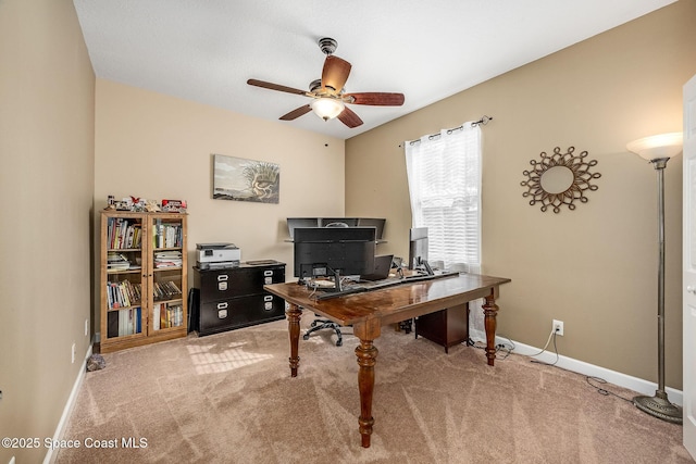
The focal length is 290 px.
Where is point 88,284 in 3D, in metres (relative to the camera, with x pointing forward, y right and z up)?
(2.73, -2.43, -0.49)

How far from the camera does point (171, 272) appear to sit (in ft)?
10.8

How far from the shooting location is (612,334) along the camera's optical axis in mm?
2277

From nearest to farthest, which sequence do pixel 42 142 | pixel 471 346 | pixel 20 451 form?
1. pixel 20 451
2. pixel 42 142
3. pixel 471 346

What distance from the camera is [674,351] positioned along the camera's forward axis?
200 cm

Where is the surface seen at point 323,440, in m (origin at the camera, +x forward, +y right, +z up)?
(1.65, -0.14, -1.18)

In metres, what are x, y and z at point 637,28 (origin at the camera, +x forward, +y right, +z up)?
(2.16, 2.15, 1.51)

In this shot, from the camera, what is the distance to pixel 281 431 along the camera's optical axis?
67.6 inches

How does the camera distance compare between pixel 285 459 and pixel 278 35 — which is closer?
pixel 285 459

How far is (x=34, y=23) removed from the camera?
1.37m

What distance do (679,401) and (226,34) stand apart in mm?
4207

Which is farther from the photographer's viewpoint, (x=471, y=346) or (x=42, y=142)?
(x=471, y=346)

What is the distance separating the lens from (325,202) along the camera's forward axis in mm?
4812

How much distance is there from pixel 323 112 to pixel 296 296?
1.47 metres

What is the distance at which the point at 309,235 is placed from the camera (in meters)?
2.12

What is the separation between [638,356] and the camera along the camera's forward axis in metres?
2.16

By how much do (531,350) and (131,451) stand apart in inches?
121

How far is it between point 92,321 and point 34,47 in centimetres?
267

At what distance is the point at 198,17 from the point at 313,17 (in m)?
0.86

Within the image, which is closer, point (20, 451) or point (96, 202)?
point (20, 451)

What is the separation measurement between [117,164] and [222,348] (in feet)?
7.44

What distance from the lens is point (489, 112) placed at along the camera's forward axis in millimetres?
3025

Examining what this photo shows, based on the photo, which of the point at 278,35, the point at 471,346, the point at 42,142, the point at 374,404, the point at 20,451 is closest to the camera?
the point at 20,451
